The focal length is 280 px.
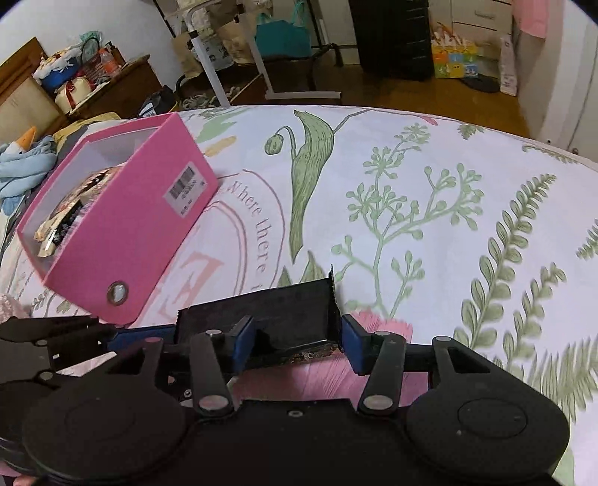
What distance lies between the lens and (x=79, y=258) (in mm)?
183

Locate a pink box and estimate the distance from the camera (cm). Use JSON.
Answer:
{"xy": [123, 239], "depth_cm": 22.1}

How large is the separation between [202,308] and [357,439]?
150mm

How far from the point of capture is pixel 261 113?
0.395 meters

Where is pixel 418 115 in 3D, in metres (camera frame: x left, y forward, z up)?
(-0.169, 0.316, 0.196)

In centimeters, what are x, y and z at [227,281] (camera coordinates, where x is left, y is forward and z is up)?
(5.9, 24.1, -1.9)

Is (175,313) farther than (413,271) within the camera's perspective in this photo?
Yes

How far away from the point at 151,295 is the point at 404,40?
1.410 meters

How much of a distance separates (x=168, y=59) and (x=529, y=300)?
2081mm

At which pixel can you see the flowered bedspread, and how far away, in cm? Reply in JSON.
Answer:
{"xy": [411, 209], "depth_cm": 22.5}

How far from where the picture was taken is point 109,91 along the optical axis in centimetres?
87.8

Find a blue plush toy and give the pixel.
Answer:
(22, 165)

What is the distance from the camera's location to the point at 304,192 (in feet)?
0.878

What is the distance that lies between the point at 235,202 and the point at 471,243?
23.2 centimetres

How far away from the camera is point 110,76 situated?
0.881 m

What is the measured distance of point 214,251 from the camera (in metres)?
0.262

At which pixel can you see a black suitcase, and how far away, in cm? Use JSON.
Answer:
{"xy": [392, 37], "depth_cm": 93.0}

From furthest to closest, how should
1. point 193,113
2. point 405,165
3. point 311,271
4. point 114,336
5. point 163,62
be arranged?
1. point 163,62
2. point 193,113
3. point 405,165
4. point 311,271
5. point 114,336

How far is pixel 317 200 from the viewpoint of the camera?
258 millimetres

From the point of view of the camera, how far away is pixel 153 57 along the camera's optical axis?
4.144 feet

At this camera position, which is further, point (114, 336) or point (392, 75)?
point (392, 75)

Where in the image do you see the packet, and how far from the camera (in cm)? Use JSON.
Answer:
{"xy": [60, 227], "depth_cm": 25.3}
